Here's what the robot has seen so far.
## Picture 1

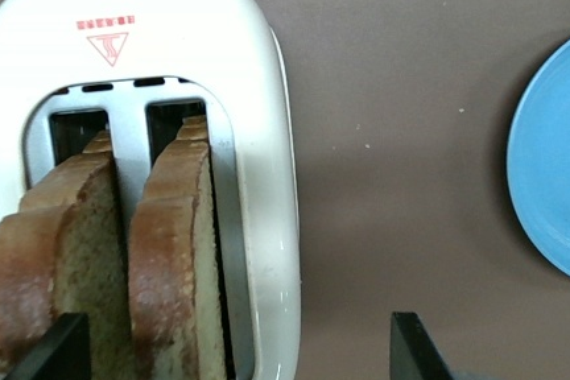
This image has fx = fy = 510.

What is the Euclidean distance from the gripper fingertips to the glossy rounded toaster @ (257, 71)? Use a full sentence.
The gap from the gripper tips to the glossy rounded toaster @ (257, 71) is around 10.0 cm.

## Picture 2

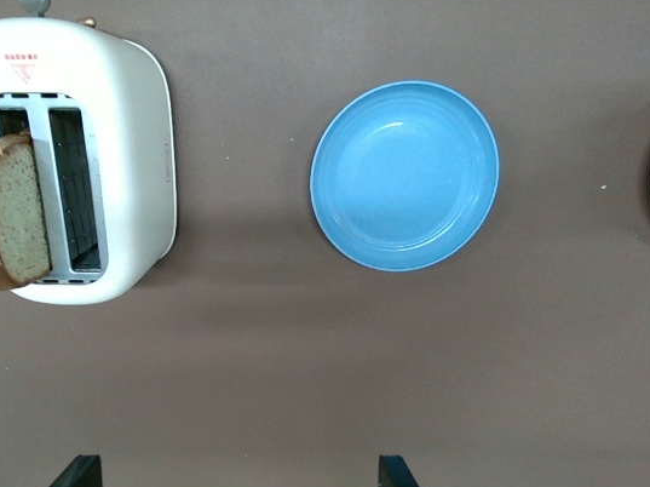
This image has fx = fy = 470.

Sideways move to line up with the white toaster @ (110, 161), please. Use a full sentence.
For the fingers to line up with the white toaster @ (110, 161), the hand should shift 11.3 cm left.

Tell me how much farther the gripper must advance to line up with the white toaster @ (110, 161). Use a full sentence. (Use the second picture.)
The gripper's remaining advance to be level with the white toaster @ (110, 161) is 20.7 cm.

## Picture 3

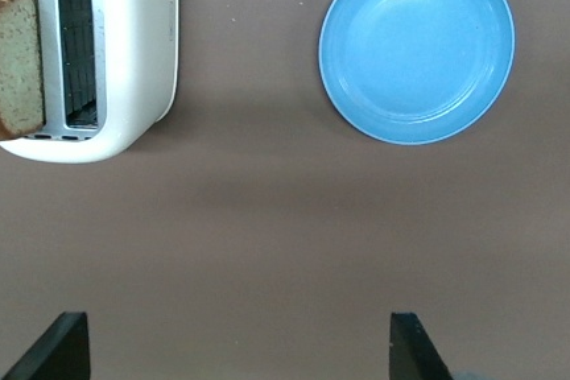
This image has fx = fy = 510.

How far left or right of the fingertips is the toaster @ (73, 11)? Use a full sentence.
The lateral shift required before the jaws line up with the toaster @ (73, 11) is 14.8 cm left.

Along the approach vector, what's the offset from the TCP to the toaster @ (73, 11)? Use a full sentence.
Along where the gripper points, the separation between its tips and the toaster @ (73, 11) is 25.0 cm.

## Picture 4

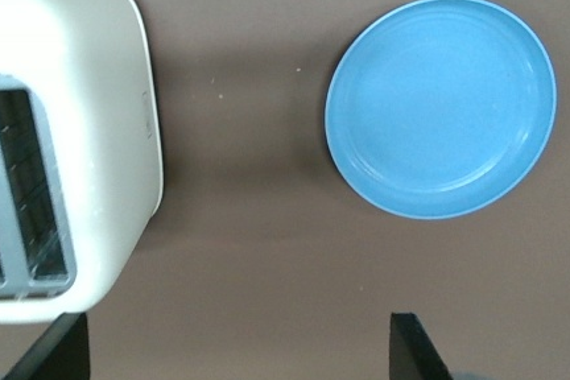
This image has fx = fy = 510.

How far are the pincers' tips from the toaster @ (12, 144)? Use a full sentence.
The Euclidean distance from the gripper fingertips to the toaster @ (12, 144) is 21.8 cm.

